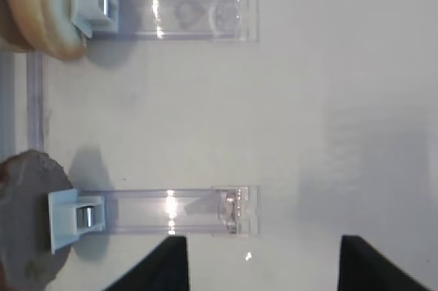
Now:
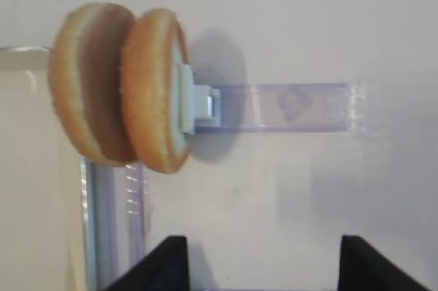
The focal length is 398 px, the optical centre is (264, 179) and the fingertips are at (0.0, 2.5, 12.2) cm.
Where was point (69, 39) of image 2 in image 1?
out of view
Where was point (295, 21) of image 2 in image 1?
out of view
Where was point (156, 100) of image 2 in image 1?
out of view
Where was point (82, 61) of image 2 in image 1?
out of view
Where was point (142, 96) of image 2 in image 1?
out of view
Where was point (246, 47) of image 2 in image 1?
out of view
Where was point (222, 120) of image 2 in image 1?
[120, 27]
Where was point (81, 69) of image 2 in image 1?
out of view
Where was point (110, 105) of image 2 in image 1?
out of view
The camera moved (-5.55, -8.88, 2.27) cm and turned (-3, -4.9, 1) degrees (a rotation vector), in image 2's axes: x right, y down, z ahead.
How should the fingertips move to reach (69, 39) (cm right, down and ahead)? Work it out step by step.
In image 1: out of view, so can't triangulate
Estimated depth ≈ 19.7 cm
Right of the camera ≈ -9.5 cm
Down from the camera ≈ -6.9 cm
Offset = (right, down, depth) - fingertips = (-9.5, -6.9, 19.7) - (0.0, 2.5, 12.2) = (-9.5, -9.4, 7.5) cm
If I closed now, would that point be between the fingertips? no
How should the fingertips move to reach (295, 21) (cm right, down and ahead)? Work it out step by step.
In image 1: out of view, so can't triangulate
Estimated depth ≈ 27.6 cm
Right of the camera = (x - centre x) × depth / focal length = (295 - 264) × 27.6 / 398 = 2.1 cm
Down from the camera = (y - centre y) × depth / focal length = (21 - 179) × 27.6 / 398 = -11.0 cm
Offset = (right, down, depth) - fingertips = (2.1, -11.0, 27.6) - (0.0, 2.5, 12.2) = (2.1, -13.5, 15.4) cm
If I closed now, would that point be between the fingertips? no
